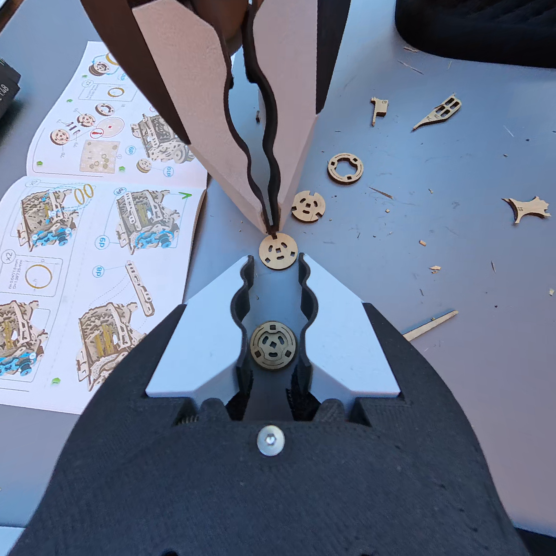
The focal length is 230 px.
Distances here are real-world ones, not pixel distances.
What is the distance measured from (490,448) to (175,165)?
0.262m

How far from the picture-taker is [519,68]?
195 millimetres

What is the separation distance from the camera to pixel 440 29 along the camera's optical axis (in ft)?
0.626

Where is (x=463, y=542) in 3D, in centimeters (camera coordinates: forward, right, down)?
(3.8, 3.0, 4.3)

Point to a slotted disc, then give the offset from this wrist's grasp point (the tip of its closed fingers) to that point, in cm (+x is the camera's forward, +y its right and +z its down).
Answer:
(308, 207), offset (1.3, 2.2, -3.6)

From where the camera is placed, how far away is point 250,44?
0.087m

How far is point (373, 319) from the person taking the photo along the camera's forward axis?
8.6cm

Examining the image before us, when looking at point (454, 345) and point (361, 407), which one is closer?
point (361, 407)

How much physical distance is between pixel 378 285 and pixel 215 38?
14.1cm

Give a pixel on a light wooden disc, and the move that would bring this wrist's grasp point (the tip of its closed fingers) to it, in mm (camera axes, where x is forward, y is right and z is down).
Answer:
(278, 251), offset (6, 1, -4)

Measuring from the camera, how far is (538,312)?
0.141 metres

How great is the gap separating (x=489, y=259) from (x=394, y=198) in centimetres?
7.2

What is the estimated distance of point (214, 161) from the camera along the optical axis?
108mm

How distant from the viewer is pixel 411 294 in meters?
0.147

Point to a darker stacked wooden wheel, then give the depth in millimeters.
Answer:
(272, 344), 139 millimeters

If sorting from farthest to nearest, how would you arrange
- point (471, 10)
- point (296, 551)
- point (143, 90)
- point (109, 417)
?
point (471, 10)
point (143, 90)
point (109, 417)
point (296, 551)

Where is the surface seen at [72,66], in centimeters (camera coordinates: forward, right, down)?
(21.2, -18.7, -19.2)

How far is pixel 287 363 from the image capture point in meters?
0.131

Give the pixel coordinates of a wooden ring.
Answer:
[345, 168]

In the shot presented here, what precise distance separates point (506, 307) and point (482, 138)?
0.129 m

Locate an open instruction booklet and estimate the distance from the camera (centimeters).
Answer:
[90,240], 15.9 centimeters
